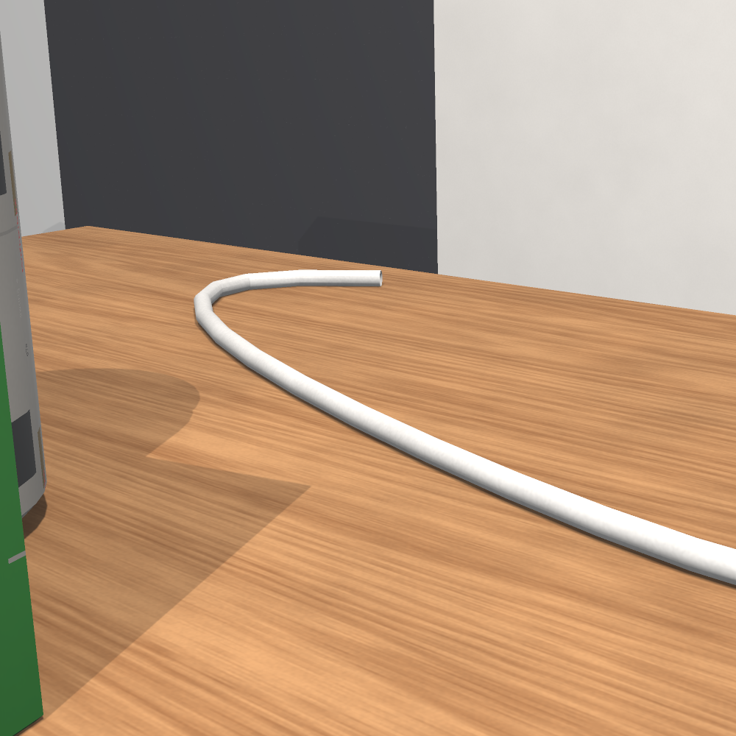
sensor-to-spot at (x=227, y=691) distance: 17 cm.
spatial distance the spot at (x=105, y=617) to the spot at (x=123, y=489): 6 cm.
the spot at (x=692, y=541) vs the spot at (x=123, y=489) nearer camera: The spot at (x=692, y=541).
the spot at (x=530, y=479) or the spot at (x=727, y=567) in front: The spot at (x=727, y=567).
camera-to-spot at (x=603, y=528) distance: 21 cm.
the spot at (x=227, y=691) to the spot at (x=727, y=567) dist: 8 cm.
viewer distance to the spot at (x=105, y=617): 19 cm.
